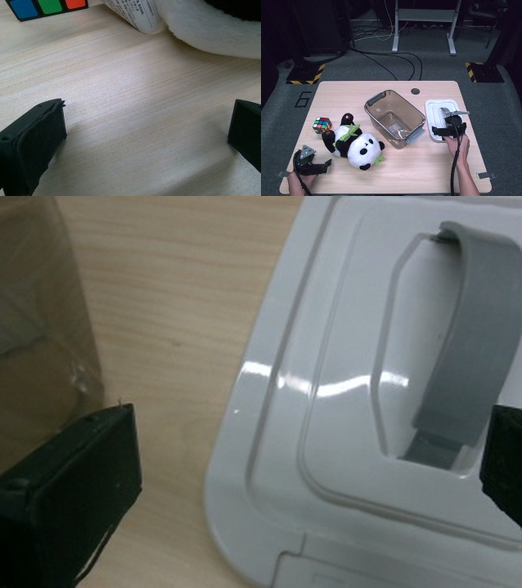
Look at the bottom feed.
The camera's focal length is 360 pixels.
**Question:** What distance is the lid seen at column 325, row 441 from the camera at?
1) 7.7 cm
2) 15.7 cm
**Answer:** 2

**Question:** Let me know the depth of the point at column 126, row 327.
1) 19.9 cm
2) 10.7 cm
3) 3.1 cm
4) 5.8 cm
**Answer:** 1

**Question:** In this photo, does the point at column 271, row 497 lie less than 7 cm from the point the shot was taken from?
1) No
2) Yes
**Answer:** 1

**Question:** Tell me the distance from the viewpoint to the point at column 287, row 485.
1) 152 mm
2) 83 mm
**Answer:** 1

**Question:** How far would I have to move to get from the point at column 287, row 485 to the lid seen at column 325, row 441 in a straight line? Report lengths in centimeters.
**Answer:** 2.5 cm

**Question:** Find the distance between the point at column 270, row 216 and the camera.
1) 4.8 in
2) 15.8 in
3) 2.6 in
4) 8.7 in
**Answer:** 4

